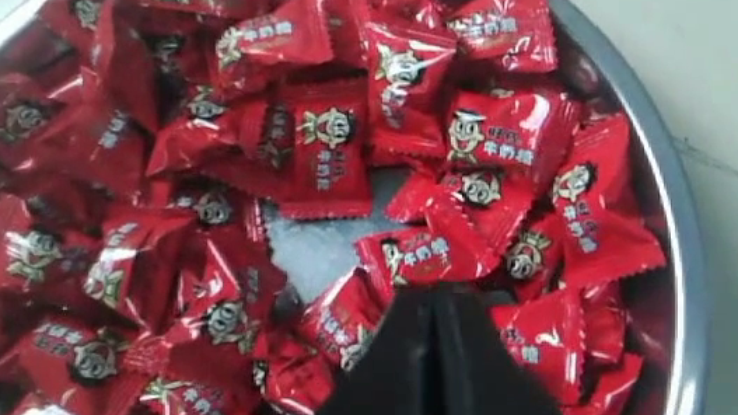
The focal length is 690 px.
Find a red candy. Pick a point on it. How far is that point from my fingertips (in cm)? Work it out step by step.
Where the fingertips would meet: at (434, 335), depth ~ 12.0 cm
Red candy: at (544, 335), depth ~ 18.5 cm
Ahead = object depth - fingertip depth = 18.5 - 12.0 = 6.5 cm
Right of the fingertips ~ 2.9 cm
Down from the fingertips ~ 1.7 cm
Total distance = sqrt(ahead**2 + right**2 + down**2) = sqrt(6.5**2 + 2.9**2 + 1.7**2) = 7.3 cm
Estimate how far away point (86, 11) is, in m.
0.211
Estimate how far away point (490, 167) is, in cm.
20.3
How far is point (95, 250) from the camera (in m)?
0.202
